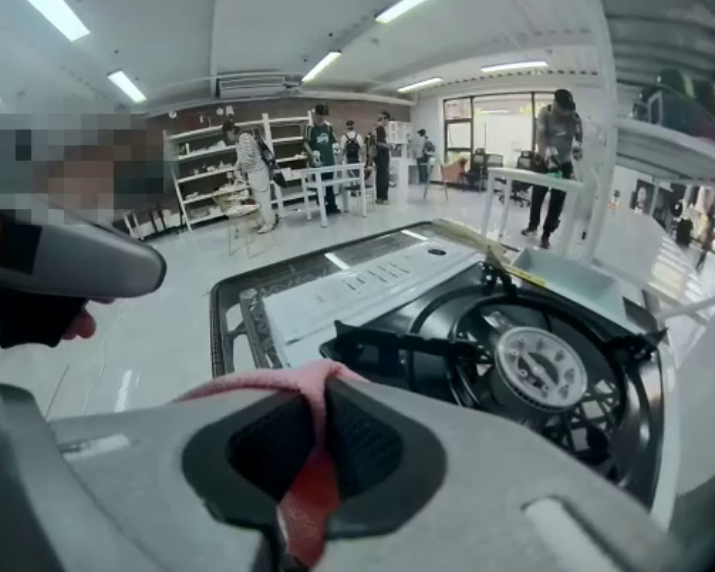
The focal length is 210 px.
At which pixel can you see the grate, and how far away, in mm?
(414, 346), 124 mm

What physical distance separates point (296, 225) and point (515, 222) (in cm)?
314.6

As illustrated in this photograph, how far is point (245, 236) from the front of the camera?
8.894 ft

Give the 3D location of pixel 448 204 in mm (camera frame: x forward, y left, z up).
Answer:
(3515, -1623, 1398)

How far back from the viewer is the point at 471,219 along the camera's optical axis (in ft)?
9.286

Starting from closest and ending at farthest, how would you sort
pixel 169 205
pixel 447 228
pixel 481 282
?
pixel 481 282 < pixel 447 228 < pixel 169 205

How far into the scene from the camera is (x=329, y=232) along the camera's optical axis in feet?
8.621

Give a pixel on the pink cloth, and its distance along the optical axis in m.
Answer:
[280,386], 0.088 m

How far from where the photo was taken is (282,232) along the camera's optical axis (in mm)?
2736

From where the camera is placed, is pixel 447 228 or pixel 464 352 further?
pixel 447 228

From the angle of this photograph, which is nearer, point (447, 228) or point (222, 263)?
point (447, 228)

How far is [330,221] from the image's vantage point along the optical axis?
3031 mm

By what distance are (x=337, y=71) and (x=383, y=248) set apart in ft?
16.271

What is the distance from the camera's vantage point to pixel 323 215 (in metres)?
2.772

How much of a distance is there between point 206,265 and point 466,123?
610.7 centimetres

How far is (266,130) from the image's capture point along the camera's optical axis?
11.115ft

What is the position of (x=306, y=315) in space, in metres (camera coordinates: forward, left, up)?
(0.170, 0.041, -0.024)

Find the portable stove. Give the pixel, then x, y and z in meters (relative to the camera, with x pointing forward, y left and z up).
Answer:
(350,286), at (0.203, 0.007, -0.001)

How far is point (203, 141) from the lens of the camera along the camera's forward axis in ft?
9.468

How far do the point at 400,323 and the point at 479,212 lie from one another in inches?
144.16
